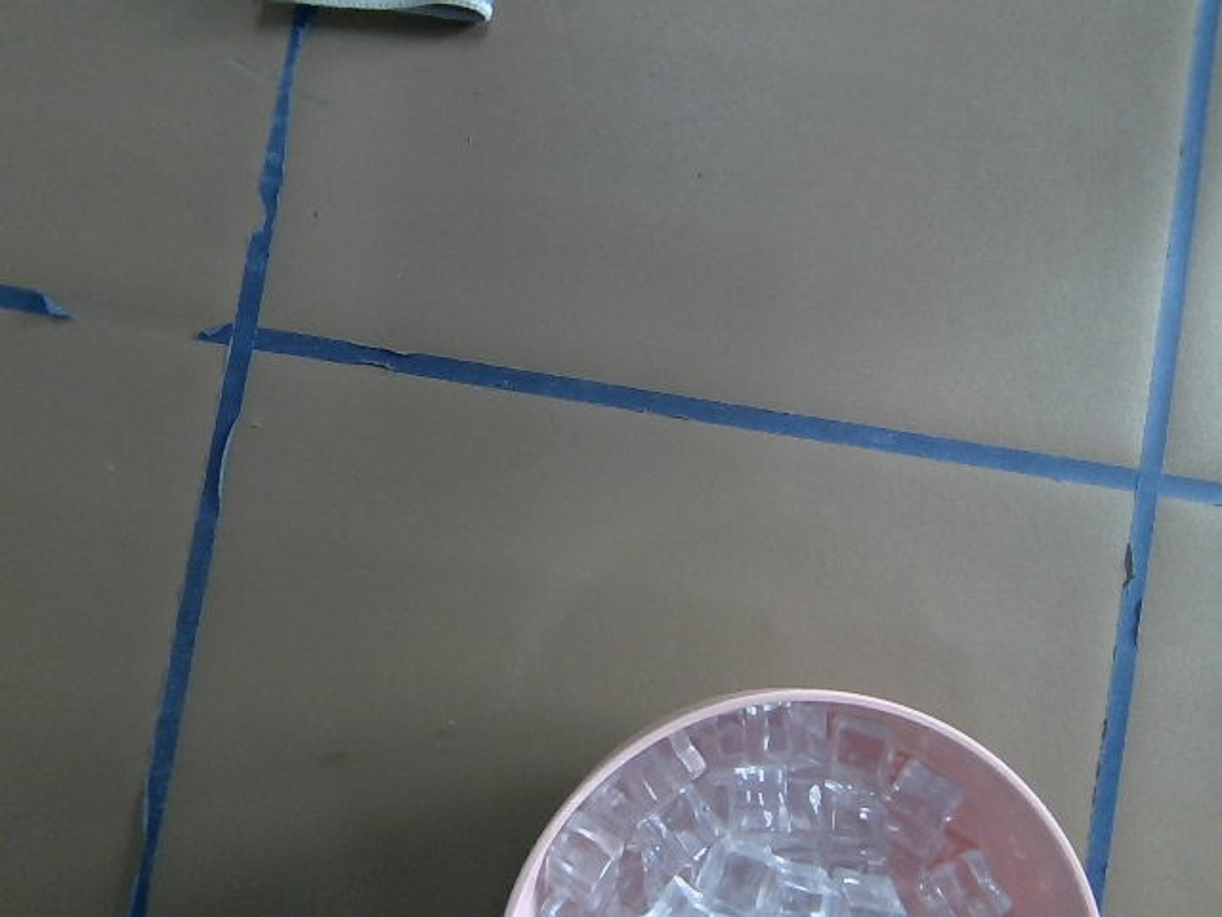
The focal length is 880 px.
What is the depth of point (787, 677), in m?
0.387
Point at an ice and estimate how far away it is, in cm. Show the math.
Position in the image: (923, 801)
Edges: (898, 845), (940, 777)
Apparent size = √((940 − 898)² + (845 − 777)²) = 80 px
Real size ≈ 3.0 cm
Depth = focal length × real size ÷ apparent size = 880 × 3.0 ÷ 80 = 33.0 cm
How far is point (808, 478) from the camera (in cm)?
39.0
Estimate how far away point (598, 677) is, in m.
0.384
